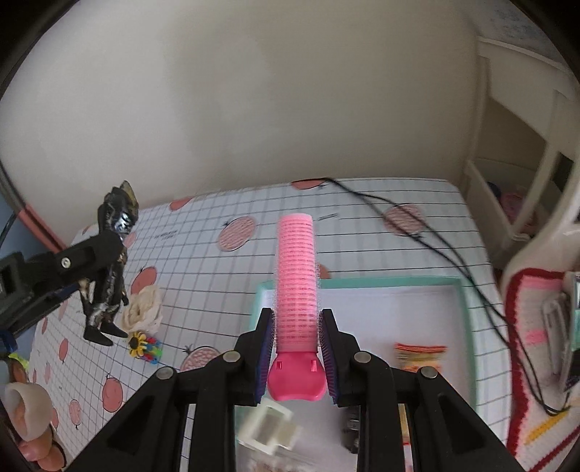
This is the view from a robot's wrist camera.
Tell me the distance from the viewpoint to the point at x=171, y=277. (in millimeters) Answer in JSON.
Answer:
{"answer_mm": 319}
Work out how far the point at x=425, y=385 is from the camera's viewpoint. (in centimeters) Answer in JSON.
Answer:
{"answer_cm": 5.7}
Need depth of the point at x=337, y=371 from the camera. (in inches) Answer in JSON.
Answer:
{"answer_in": 2.9}
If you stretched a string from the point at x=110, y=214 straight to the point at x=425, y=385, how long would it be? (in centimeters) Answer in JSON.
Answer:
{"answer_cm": 17.0}
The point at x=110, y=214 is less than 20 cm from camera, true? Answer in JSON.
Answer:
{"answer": true}
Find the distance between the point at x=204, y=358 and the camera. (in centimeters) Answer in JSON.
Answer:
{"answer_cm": 23.1}
